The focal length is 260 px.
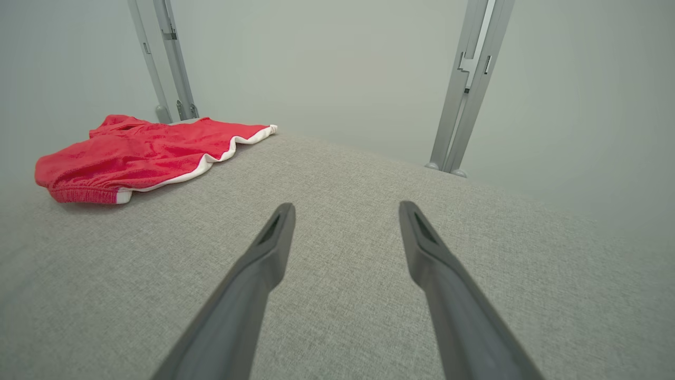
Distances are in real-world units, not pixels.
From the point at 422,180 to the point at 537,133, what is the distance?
0.386 m

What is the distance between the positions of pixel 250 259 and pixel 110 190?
0.281 meters

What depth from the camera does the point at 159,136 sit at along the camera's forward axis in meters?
0.403

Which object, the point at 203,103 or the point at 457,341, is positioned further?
the point at 203,103

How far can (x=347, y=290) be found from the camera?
0.198 m

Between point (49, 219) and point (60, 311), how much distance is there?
14.2cm

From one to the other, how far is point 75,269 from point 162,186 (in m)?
0.122

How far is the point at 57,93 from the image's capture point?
75.7 centimetres

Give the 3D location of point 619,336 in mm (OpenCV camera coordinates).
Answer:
(203, 106, 172)

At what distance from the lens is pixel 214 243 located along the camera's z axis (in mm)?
237

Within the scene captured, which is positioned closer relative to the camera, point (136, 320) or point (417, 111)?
point (136, 320)

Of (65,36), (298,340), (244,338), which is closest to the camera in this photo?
(244,338)

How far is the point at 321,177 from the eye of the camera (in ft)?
1.098

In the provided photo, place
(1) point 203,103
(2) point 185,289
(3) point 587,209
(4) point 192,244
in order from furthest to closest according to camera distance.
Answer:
(1) point 203,103 > (3) point 587,209 > (4) point 192,244 > (2) point 185,289

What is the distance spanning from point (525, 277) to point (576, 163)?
0.483 m

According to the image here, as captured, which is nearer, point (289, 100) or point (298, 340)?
point (298, 340)

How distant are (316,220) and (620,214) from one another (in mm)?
672

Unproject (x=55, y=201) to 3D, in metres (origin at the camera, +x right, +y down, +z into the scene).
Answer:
(-0.331, 0.015, 0.293)

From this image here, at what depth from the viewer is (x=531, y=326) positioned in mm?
178

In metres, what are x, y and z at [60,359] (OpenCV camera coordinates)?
(-0.185, 0.115, 0.162)

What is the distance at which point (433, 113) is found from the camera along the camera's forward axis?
0.629 metres

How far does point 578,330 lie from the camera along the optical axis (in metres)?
0.175

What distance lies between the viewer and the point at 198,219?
0.863 feet
